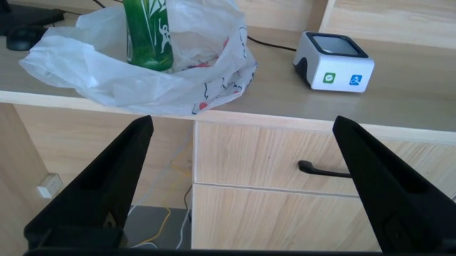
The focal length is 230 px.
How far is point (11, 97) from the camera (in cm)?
31.2
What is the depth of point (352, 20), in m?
0.677
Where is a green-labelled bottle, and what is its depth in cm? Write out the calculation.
Pixel: (149, 35)
Edges: (127, 37), (169, 34)
Apparent size = sqrt((169 - 127)^2 + (37 - 34)^2) = 42 px
True size: about 6.0 cm
Distance = focal length * true size / apparent size = 230 * 6.0 / 42 = 32.9 cm
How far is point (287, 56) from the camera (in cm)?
45.6
